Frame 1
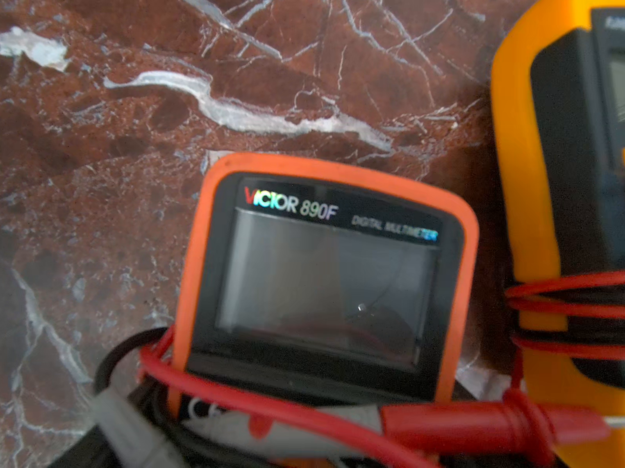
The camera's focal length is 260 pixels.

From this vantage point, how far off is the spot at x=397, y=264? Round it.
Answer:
3 in.
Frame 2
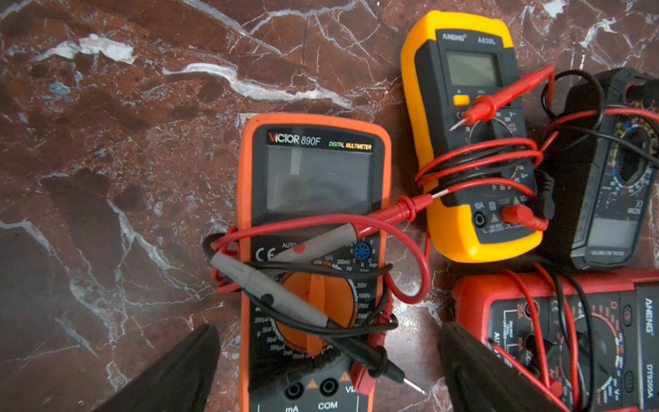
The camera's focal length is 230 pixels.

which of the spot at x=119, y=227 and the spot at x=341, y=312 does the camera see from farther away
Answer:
The spot at x=119, y=227.
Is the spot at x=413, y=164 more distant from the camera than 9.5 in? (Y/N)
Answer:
N.
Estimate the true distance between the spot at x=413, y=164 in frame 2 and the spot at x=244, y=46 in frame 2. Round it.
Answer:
6 in.
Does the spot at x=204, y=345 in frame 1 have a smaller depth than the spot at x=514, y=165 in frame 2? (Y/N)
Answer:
Y.
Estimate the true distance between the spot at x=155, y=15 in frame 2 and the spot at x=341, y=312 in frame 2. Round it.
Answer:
8 in.
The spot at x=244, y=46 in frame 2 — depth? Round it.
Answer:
6 in.
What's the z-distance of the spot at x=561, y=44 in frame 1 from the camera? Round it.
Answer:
3 in.
